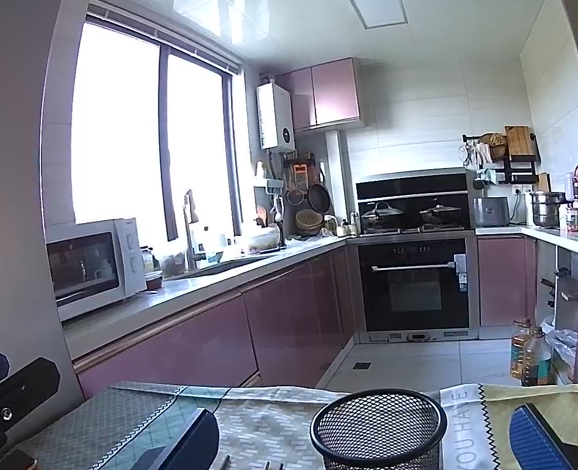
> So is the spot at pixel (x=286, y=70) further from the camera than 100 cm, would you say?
Yes.
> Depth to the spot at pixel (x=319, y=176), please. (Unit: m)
It's 3.154 m away.
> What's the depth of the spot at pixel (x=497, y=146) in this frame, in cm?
Somewhere near 249.3 cm.
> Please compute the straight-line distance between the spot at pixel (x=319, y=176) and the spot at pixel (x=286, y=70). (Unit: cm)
Roughly 101.3 cm in a straight line.
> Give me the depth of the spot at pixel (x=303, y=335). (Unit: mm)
Approximately 1750 mm.
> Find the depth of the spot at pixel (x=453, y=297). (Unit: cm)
Roughly 227.2 cm.
